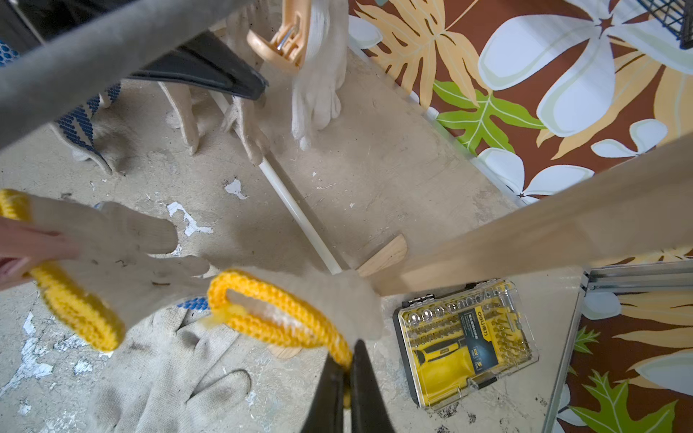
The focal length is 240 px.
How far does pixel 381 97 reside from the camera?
44.1cm

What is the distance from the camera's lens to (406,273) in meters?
0.14

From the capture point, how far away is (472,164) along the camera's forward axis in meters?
0.46

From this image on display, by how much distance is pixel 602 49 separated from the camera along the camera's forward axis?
0.29m

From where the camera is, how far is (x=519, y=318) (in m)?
0.35

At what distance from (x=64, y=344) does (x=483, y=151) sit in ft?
2.11

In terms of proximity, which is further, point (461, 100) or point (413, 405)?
point (461, 100)

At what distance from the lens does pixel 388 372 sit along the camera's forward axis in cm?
31.7

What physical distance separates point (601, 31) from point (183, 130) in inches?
19.93

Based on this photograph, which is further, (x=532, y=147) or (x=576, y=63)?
(x=532, y=147)

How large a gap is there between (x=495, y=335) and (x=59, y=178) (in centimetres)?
56.9

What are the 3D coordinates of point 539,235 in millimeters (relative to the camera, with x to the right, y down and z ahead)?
(53, 5, 67)

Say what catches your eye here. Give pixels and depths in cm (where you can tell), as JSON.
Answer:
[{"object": "white rod", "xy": [300, 221], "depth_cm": 33.1}, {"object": "white glove", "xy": [284, 318]}, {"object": "yellow bit-set box", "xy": [465, 341], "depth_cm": 31.7}]

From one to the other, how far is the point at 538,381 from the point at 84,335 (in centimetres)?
52.2

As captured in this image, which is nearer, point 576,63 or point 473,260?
point 473,260

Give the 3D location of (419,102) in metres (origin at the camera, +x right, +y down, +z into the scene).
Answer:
(0.150, -0.212, 0.487)

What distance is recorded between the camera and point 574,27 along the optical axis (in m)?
0.29

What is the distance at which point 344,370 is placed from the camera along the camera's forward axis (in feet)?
0.26
